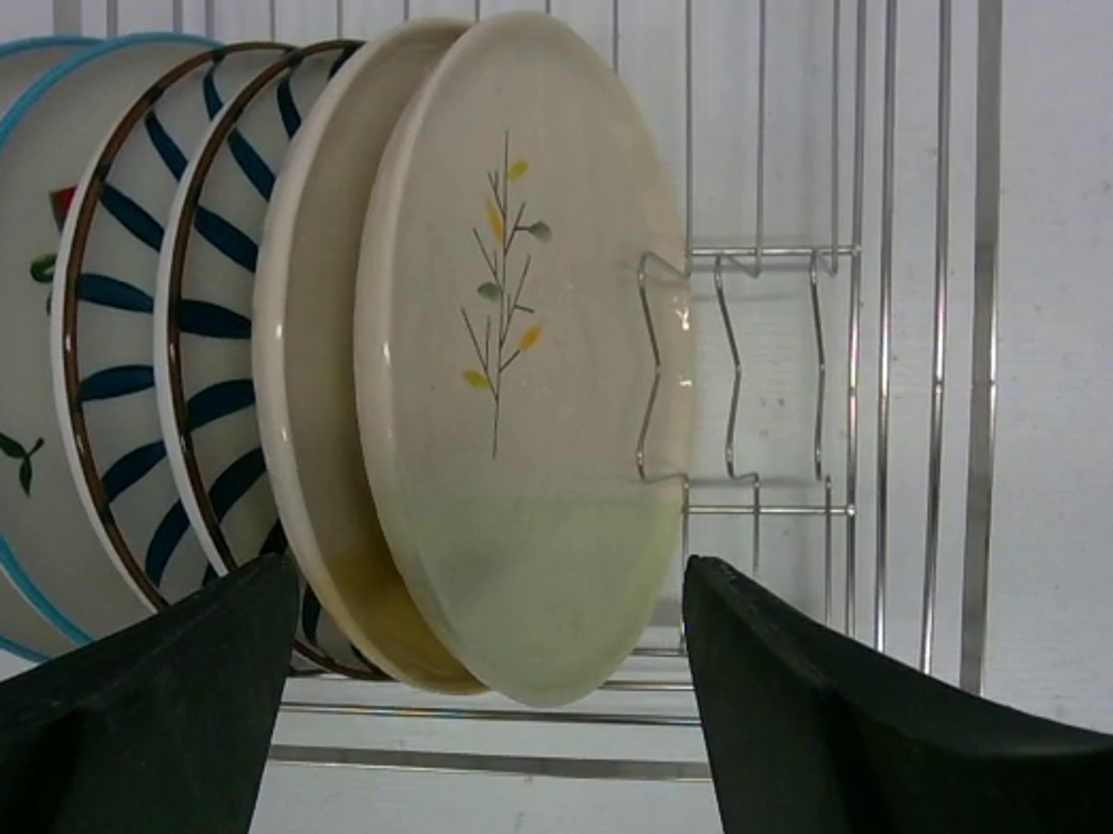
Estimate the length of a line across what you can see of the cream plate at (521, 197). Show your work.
Actual size ≈ 18.5 cm
Opposite edges: (524, 13), (524, 702)
Apparent size = 702 - 13 = 689 px
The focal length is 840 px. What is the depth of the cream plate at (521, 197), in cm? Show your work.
Depth = focal length * actual size / apparent size = 840 * 18.5 / 689 = 22.6 cm
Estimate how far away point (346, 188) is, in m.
0.198
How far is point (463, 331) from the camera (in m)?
0.205
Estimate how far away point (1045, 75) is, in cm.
34.9
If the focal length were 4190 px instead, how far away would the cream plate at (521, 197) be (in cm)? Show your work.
Depth = focal length * actual size / apparent size = 4190 * 18.5 / 689 = 112.5 cm
